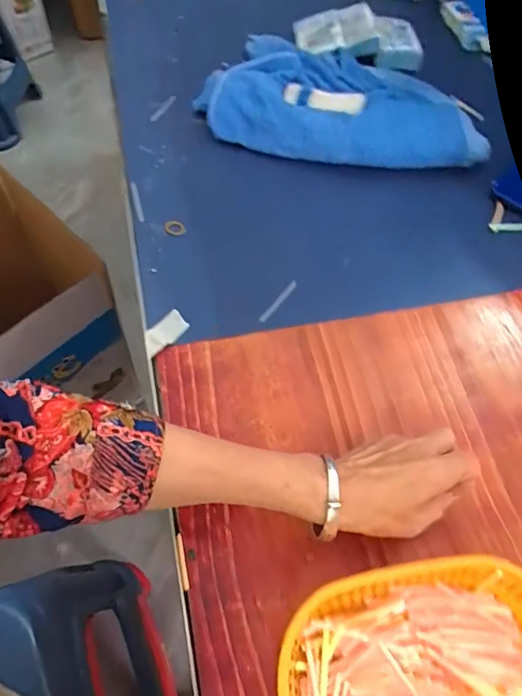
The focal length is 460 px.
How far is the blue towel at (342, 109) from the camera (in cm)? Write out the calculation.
Edges: (206, 78), (491, 152)
Actual size ≈ 40.9 cm
Size in the image = √((491 − 206)² + (152 − 78)²) = 294 px
Depth = focal length × actual size ÷ size in the image = 460 × 40.9 ÷ 294 = 64.0 cm
